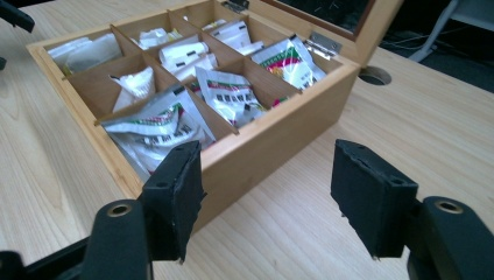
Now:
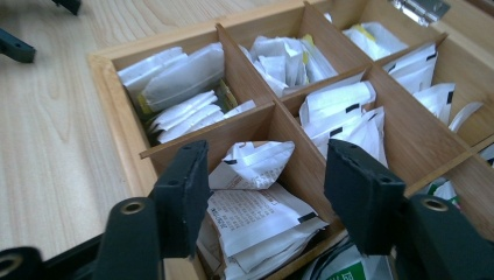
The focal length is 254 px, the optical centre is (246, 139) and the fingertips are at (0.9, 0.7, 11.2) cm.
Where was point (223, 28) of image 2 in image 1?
[114, 26]
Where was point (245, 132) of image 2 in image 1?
[128, 71]
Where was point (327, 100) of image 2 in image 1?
[176, 51]
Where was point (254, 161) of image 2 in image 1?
[134, 84]
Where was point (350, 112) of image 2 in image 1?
[190, 56]
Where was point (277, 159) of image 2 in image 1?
[146, 79]
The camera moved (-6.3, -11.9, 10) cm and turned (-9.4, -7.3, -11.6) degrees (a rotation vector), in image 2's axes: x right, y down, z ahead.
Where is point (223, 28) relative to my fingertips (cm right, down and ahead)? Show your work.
Match in image 1: (114, 26)
Lens distortion: small
Without the rotation = (114, 26) rotated by (9.4, 7.3, 11.6) degrees = (172, -43)
Disparity in y = -43 - 28 = -71 px
Pixels from centre = -43 - 139 = -182 px
Depth = (focal length × move down - pixels from centre × move ahead) / disparity = (254 × (-11.9) - (-182) × 10) / (-71) = (-3022.6 - (-1820)) / (-71) = -1202.6 / (-71) = 16.9 cm
Right of the camera = (x - centre x) × depth / focal length = (223 - 246) × 16.9 / 254 = -1.5 cm
Down from the camera = (y - centre y) × depth / focal length = (28 - 139) × 16.9 / 254 = -7.4 cm
Offset = (right, down, depth) - fingertips = (-1.5, -7.4, 16.9) - (0.9, 0.7, 11.2) = (-2.4, -8.1, 5.7) cm
Between the fingers? no
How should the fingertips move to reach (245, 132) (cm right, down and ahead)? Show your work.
Match in image 1: (128, 71)
Lens distortion: small
Without the rotation = (128, 71) rotated by (9.4, 7.3, 11.6) degrees = (179, 8)
Disparity in y = 8 - 132 = -124 px
Pixels from centre = 8 - 139 = -131 px
Depth = (focal length × move down - pixels from centre × move ahead) / disparity = (254 × (-11.9) - (-131) × 10) / (-124) = (-3022.6 - (-1310)) / (-124) = -1712.6 / (-124) = 13.8 cm
Right of the camera = (x - centre x) × depth / focal length = (245 - 246) × 13.8 / 254 = -0.1 cm
Down from the camera = (y - centre y) × depth / focal length = (132 - 139) × 13.8 / 254 = -0.4 cm
Offset = (right, down, depth) - fingertips = (-0.1, -0.4, 13.8) - (0.9, 0.7, 11.2) = (-1.0, -1.1, 2.6) cm
Between the fingers? no
